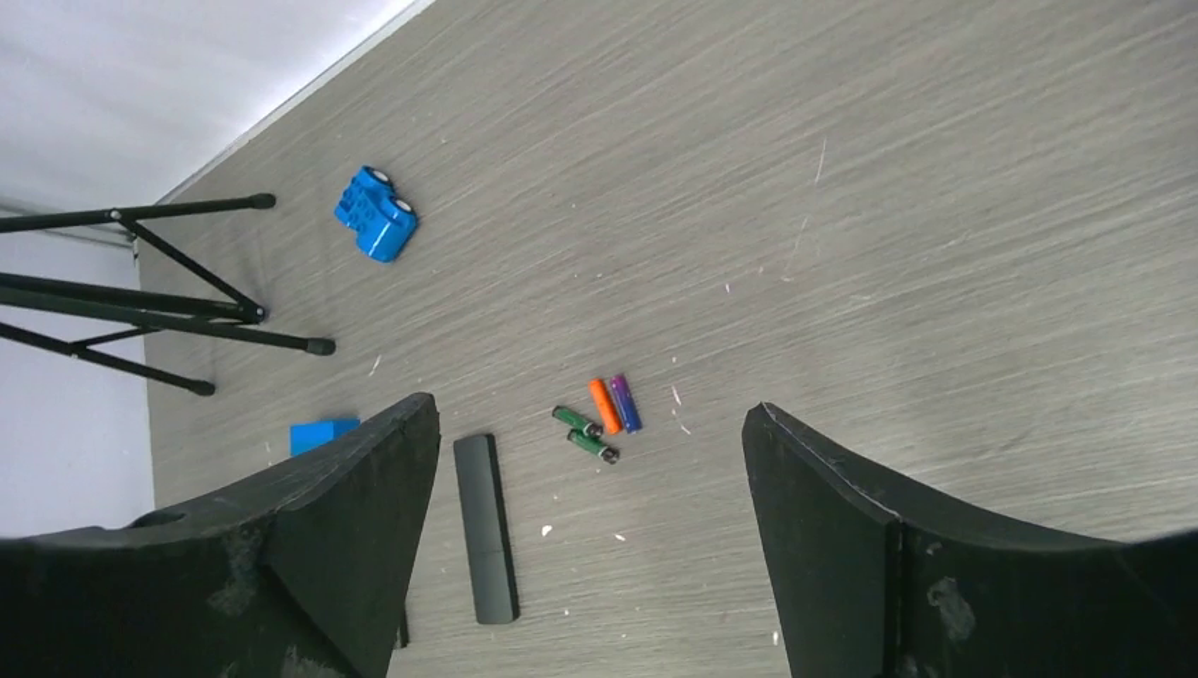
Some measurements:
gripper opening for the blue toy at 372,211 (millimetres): 53
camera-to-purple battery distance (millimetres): 453
